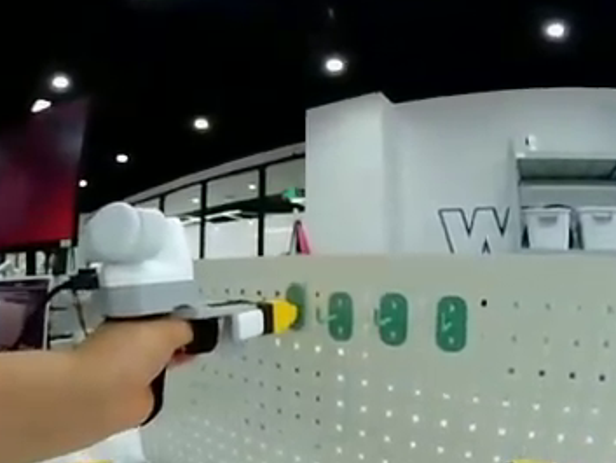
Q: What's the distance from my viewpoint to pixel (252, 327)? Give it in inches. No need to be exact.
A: About 12 inches
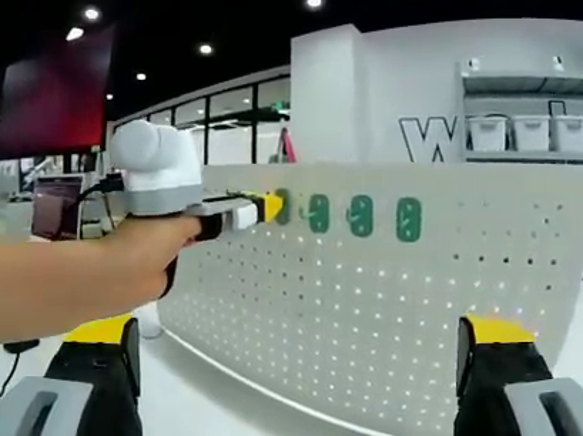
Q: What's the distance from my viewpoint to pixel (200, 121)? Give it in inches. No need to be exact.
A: About 189 inches
